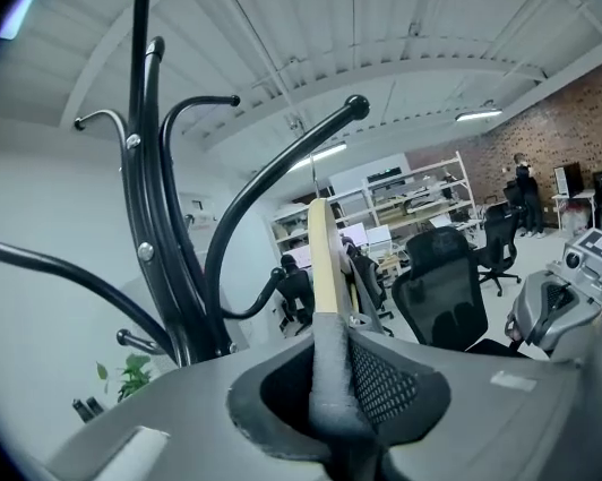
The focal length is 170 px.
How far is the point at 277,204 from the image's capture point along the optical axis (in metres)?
4.122

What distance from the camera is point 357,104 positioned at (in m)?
0.104

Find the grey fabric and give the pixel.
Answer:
(329, 381)

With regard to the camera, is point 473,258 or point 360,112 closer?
point 360,112

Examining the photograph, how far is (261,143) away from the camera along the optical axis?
231.5 cm

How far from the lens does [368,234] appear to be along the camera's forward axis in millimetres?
2374

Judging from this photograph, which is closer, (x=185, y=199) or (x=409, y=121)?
(x=185, y=199)

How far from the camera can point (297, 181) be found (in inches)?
136.41

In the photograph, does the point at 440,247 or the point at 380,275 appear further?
the point at 380,275

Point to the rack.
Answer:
(175,285)

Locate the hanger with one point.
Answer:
(323,264)

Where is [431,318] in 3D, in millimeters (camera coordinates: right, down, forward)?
(560, 350, 574)

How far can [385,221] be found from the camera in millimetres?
2649

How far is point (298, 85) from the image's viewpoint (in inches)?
54.33

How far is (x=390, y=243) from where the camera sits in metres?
2.104

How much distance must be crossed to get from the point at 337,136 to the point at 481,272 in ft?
10.290

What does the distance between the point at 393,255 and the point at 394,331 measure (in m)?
0.921

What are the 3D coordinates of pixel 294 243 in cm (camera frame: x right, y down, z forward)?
(-12.4, 6.8, 336.5)

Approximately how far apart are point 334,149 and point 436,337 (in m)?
2.457

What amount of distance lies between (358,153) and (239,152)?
7.206 feet
